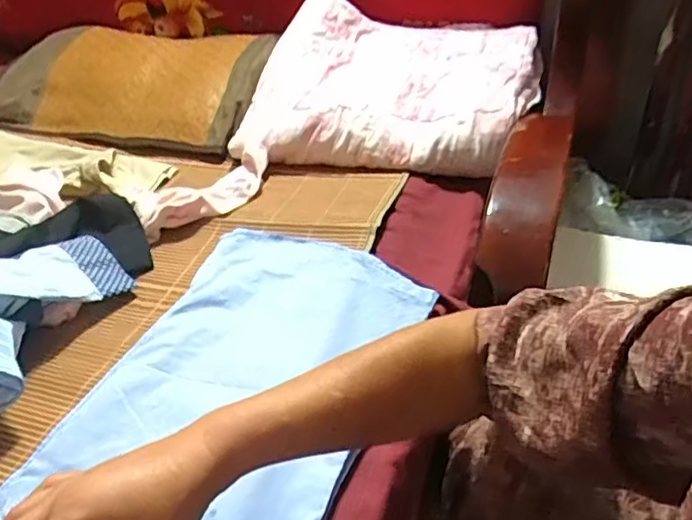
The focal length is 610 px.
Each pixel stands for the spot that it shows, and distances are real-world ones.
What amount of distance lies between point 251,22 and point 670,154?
2.792 ft

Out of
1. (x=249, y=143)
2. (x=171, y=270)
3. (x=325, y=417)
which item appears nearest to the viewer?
(x=325, y=417)

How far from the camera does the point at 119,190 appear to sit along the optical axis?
90.5cm

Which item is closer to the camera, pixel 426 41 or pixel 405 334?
pixel 405 334

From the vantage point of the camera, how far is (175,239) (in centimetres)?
83.0

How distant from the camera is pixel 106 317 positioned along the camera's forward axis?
2.311 ft

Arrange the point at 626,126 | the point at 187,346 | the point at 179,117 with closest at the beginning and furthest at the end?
the point at 187,346 < the point at 179,117 < the point at 626,126

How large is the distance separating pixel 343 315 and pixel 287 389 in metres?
0.247

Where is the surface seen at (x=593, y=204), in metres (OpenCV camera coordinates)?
(0.350, -0.078, 0.884)

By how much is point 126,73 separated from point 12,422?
792 millimetres

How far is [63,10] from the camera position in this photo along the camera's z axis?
136.2 centimetres

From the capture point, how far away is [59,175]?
89.9 centimetres

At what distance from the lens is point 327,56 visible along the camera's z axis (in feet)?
3.371

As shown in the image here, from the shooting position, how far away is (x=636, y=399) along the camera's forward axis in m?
0.306

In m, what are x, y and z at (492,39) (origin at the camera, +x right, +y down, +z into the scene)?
(0.234, -0.352, 0.997)

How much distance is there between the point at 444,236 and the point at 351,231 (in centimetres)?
12.6

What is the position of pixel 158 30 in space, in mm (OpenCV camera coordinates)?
(-419, -514, 1361)

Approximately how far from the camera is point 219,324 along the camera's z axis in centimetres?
66.2

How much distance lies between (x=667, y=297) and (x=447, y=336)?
0.147 meters

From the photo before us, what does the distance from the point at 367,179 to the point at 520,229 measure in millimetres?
302

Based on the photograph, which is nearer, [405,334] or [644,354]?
[644,354]

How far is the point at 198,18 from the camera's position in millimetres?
1287

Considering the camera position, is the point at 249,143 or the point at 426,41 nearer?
the point at 249,143
